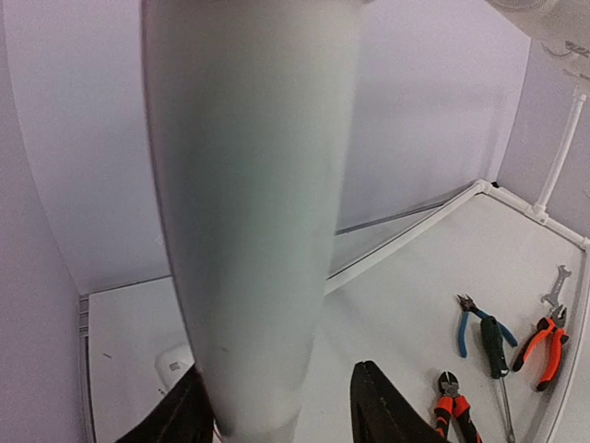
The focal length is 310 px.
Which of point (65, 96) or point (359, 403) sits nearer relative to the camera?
point (359, 403)

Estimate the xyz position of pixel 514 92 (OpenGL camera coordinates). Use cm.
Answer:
(67.8, 36.6, -71.0)

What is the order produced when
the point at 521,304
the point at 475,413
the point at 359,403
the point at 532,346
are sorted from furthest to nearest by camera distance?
1. the point at 521,304
2. the point at 532,346
3. the point at 475,413
4. the point at 359,403

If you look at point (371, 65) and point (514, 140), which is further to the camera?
point (514, 140)

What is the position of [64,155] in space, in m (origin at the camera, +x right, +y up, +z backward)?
(-0.282, 0.078, -0.330)

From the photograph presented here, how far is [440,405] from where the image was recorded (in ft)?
0.953

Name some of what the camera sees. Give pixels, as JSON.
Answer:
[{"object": "pipe", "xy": [249, 185]}]

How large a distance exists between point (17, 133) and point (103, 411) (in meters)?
0.343

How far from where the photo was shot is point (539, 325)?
0.374m

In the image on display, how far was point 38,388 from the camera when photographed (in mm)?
197

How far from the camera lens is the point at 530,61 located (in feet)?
2.157

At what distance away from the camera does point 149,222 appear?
434 millimetres

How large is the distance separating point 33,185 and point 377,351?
0.499 metres

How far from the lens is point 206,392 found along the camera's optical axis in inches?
2.87

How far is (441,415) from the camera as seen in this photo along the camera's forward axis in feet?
0.920

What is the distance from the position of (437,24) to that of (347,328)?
567 mm

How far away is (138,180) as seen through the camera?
397 millimetres

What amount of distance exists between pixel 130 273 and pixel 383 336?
1.302 feet
